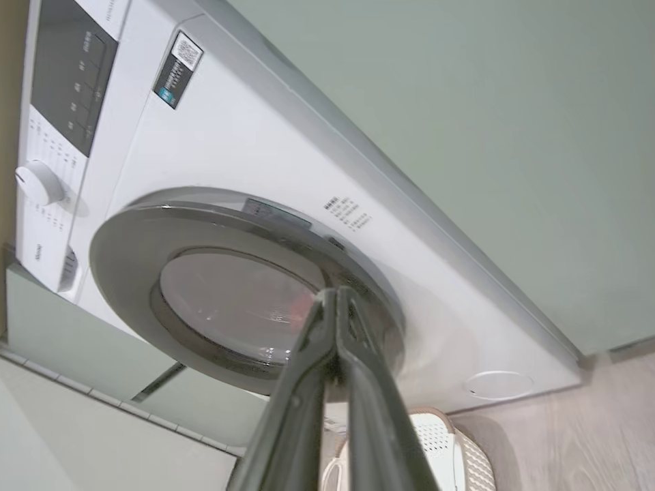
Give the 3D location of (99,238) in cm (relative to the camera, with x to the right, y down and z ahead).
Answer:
(-32.0, -1.0, 47.5)

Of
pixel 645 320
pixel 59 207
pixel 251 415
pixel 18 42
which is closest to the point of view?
pixel 18 42

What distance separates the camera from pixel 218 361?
26.50 inches

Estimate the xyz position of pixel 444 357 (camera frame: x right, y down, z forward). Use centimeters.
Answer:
(19.8, 19.0, 54.4)

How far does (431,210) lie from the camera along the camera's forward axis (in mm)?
387

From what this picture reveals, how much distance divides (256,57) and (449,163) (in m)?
0.209

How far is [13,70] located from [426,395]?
0.790m

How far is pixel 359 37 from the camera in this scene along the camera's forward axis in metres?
0.290

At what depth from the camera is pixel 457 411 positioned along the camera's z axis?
675mm

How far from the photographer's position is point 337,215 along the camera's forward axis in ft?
1.301

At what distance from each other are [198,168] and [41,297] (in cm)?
59.2

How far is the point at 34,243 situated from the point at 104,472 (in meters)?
0.890

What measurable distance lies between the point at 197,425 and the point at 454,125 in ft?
4.301

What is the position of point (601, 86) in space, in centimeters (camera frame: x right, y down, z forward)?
(22.7, -13.3, 27.3)

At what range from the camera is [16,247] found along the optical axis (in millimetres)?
601

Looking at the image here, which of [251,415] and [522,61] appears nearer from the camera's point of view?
[522,61]

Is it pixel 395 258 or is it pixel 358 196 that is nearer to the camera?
pixel 358 196

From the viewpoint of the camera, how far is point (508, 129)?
12.23 inches

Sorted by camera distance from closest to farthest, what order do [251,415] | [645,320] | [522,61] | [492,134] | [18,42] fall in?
[522,61] → [492,134] → [18,42] → [645,320] → [251,415]

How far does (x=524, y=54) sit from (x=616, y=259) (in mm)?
266

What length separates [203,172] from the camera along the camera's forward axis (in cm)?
39.7

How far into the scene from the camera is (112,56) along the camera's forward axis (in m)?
0.333
